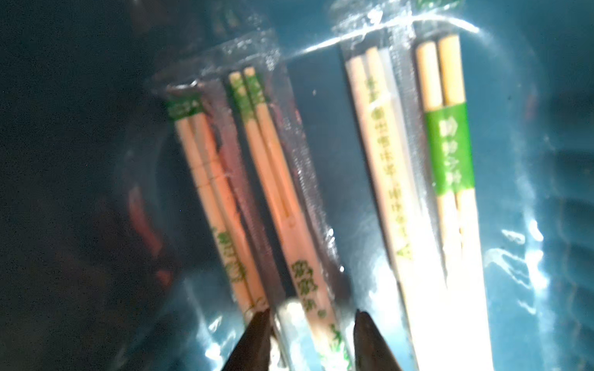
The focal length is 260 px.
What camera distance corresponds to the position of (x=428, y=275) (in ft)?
0.310

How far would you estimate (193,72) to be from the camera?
0.083 metres

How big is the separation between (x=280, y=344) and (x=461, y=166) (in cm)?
8.8

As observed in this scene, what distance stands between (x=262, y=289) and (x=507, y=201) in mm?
91

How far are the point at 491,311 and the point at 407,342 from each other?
34 millimetres

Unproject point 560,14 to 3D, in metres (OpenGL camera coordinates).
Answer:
(0.071, 0.043, -0.066)

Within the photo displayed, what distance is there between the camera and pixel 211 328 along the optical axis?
103mm

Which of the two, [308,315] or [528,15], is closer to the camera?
[528,15]

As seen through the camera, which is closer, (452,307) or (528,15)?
(528,15)

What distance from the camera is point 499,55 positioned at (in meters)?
0.078

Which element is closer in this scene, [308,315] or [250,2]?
[250,2]

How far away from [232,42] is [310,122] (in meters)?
0.033

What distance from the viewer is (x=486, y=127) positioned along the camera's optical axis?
0.275 ft

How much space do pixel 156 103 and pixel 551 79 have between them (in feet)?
0.404

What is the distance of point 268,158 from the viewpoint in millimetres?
86

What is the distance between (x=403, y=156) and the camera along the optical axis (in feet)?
0.277

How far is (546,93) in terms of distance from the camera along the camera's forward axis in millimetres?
77

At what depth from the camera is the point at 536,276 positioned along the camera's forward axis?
0.095 metres

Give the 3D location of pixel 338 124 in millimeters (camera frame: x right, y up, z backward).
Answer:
(14, 19, -86)

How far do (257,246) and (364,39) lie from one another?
7.3 centimetres

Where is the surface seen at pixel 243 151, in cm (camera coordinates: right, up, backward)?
(-1.8, 1.1, -8.8)
